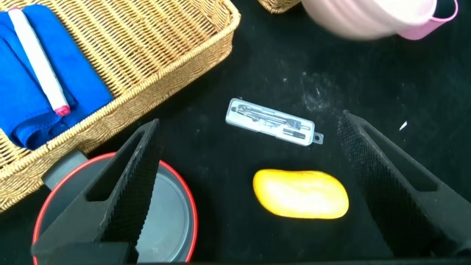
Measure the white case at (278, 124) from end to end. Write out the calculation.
Actual size ≈ 14.5 cm
Opposite edges: (228, 110), (323, 137)
Size in the image = √((323 − 228)² + (137 − 110)²) = 99 px
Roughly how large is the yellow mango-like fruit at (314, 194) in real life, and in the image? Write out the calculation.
Actual size ≈ 11.1 cm
Opposite edges: (255, 192), (347, 196)
Size in the image = √((347 − 255)² + (196 − 192)²) = 92 px
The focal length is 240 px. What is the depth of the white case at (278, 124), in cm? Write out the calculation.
Distance = focal length × actual size ÷ size in the image = 240 × 14.5 ÷ 99 = 35.2 cm
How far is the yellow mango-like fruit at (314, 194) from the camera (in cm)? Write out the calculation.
Distance = focal length × actual size ÷ size in the image = 240 × 11.1 ÷ 92 = 29.0 cm
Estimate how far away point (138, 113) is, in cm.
30.9
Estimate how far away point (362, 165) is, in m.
0.100
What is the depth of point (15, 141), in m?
0.255
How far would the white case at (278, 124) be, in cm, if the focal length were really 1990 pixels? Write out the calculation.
Distance = focal length × actual size ÷ size in the image = 1990 × 14.5 ÷ 99 = 291.5 cm
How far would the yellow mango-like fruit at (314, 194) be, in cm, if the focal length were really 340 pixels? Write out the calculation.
Distance = focal length × actual size ÷ size in the image = 340 × 11.1 ÷ 92 = 41.0 cm
